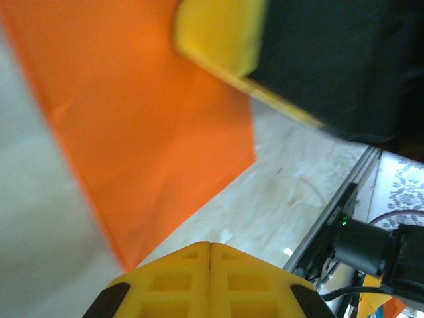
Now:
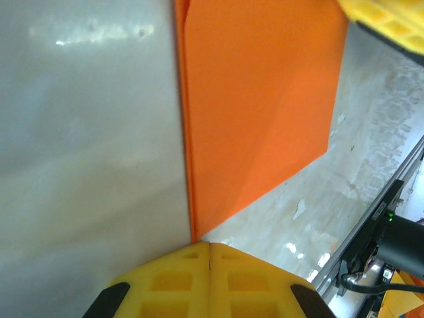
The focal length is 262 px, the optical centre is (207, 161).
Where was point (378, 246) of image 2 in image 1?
[335, 249]
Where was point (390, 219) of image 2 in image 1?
[344, 223]
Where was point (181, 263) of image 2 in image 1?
on the gripper
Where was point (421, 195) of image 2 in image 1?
[383, 190]
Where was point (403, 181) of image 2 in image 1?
[357, 184]
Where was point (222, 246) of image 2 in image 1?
on the gripper
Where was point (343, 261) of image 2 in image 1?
[300, 268]
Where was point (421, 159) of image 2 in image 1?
[379, 158]
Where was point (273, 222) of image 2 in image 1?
hidden
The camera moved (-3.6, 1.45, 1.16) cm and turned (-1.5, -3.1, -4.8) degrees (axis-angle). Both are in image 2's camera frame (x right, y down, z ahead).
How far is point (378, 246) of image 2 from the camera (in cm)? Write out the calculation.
Match in image 1: (335, 249)
Lens distortion: small
With the camera's turn undone = (335, 249) rotated by (1.5, 3.1, 4.8) degrees = (344, 255)
Shift in x = 344 - 378 = -34 px
Pixels from centre = 344 - 207 = 137 px
Depth = (focal length * move right - pixels from centre * move ahead) / shift = (262 * (-3.6) - 137 * 1.16) / (-34) = (-943.2 - 158.92) / (-34) = -1102.12 / (-34) = 32.4 cm
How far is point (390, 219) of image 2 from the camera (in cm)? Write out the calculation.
Match in image 1: (344, 223)
Lens distortion: small
With the camera's turn undone = (344, 223) rotated by (1.5, 3.1, 4.8) degrees = (356, 230)
Shift in x = 356 - 390 = -34 px
Pixels from centre = 356 - 207 = 149 px
Depth = (focal length * move right - pixels from centre * move ahead) / shift = (262 * (-3.6) - 149 * 1.16) / (-34) = (-943.2 - 172.84) / (-34) = -1116.04 / (-34) = 32.8 cm
